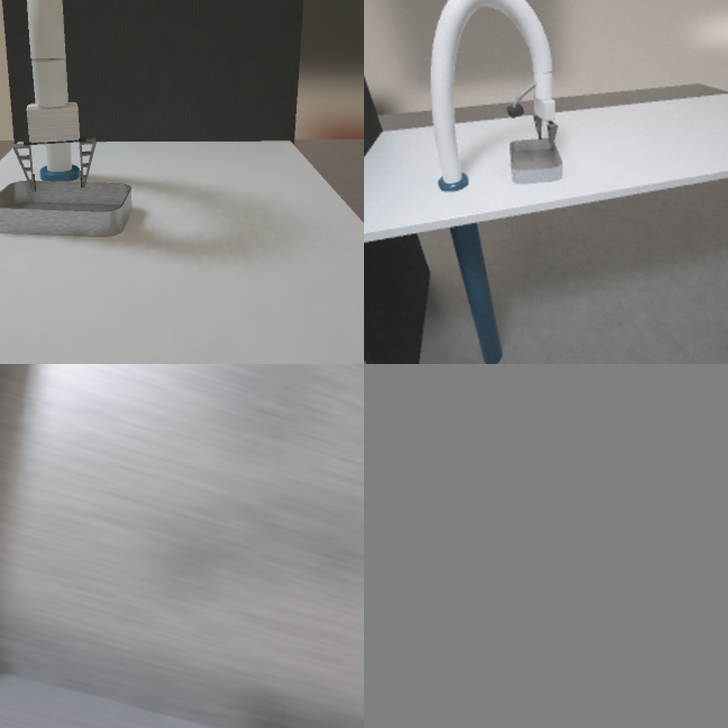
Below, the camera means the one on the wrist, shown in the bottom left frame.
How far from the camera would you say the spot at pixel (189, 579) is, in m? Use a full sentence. The depth of the spot at pixel (189, 579) is 0.194 metres.
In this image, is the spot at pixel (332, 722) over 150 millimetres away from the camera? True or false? True
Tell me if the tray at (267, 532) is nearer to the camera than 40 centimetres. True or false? True
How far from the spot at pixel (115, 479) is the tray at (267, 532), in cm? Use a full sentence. The actual distance between the tray at (267, 532) and the spot at pixel (115, 479) is close to 5.6 centimetres.
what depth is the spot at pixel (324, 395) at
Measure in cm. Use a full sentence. The depth of the spot at pixel (324, 395) is 16.9 centimetres.
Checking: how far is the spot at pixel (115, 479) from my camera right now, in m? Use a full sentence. From the lens, the spot at pixel (115, 479) is about 0.188 metres away.
